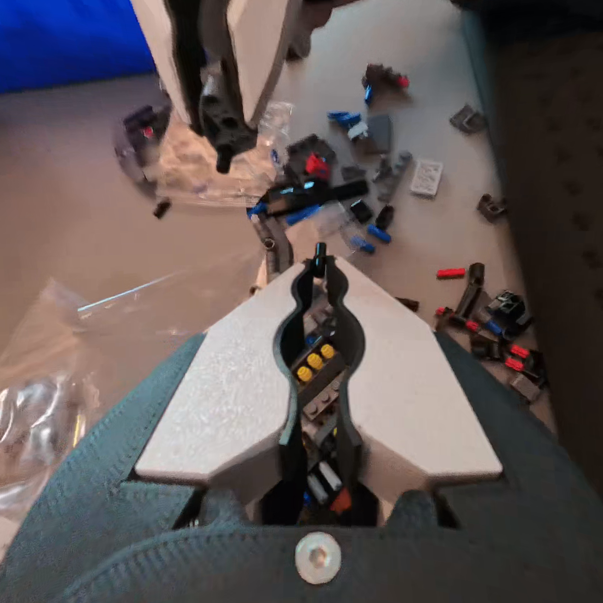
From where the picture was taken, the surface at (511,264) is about 21.0 cm away.
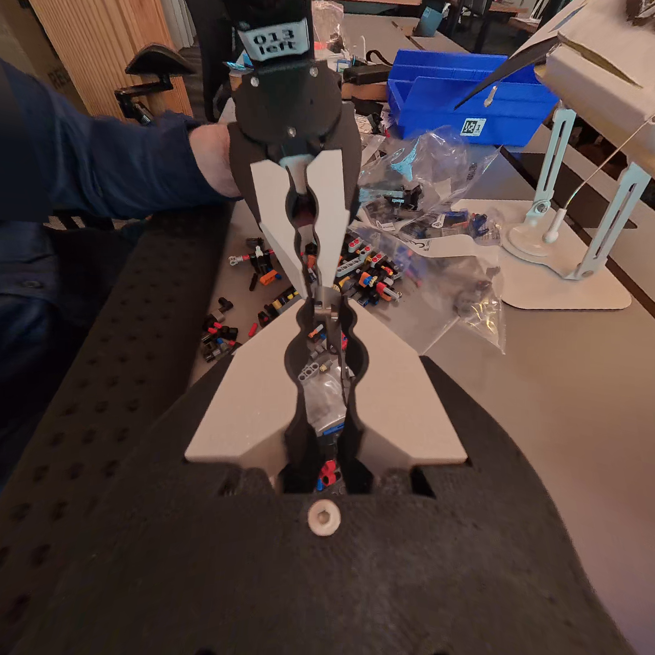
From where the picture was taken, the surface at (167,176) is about 30.6 cm away.
